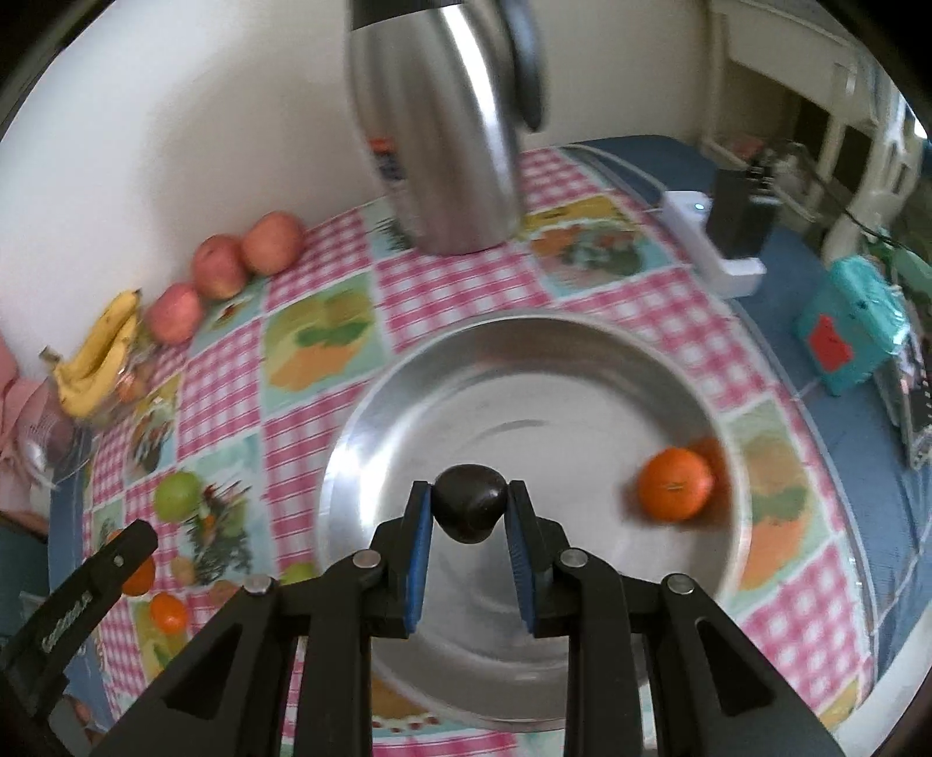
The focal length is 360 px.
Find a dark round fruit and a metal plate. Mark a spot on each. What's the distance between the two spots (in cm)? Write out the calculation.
Dark round fruit: pixel (470, 495), depth ≈ 11.1 cm
Metal plate: pixel (564, 403), depth ≈ 21.5 cm
Offset in the image plane ≈ 6.6 cm
Depth offset = 21.5 - 11.1 = 10.4 cm
Distance = sqrt(offset in the image plane^2 + depth offset^2) = sqrt(6.6^2 + 10.4^2) = 12.3 cm
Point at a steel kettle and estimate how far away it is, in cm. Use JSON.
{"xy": [435, 109], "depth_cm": 18.1}
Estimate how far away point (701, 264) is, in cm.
23.4
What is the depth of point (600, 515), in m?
0.18
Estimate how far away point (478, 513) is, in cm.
11.0
